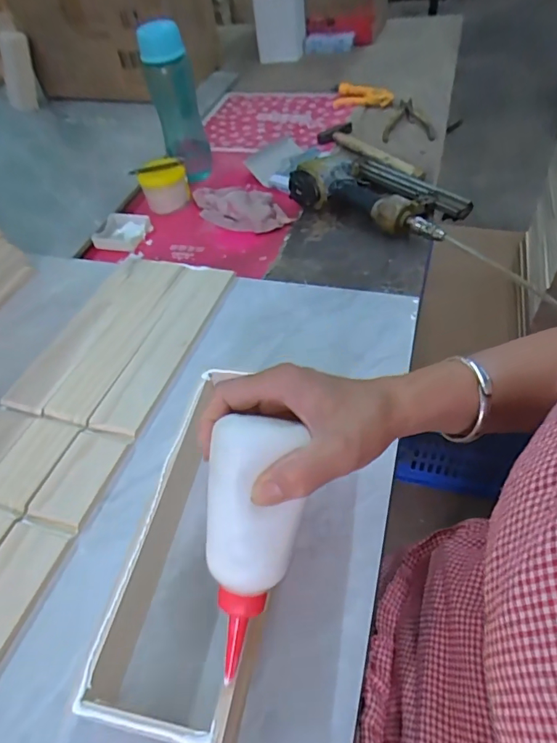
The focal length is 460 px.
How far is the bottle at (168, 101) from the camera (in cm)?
77.6
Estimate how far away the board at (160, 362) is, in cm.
55.3
